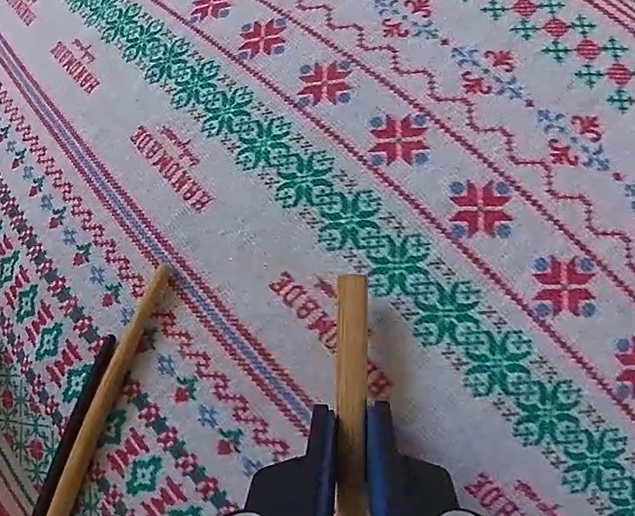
The real-world distance between the spot at pixel (218, 192) and the spot at pixel (257, 99) is approximately 2.9cm.
Out of the spot at pixel (524, 263) and the spot at pixel (257, 99), the one further from the camera is the spot at pixel (257, 99).
From the lens, the spot at pixel (218, 192) is about 14.4cm away.
The distance from the camera to the spot at pixel (119, 126) is 16.1cm.
The vector from the spot at pixel (251, 236) to the spot at pixel (524, 263) has a length of 6.8cm.
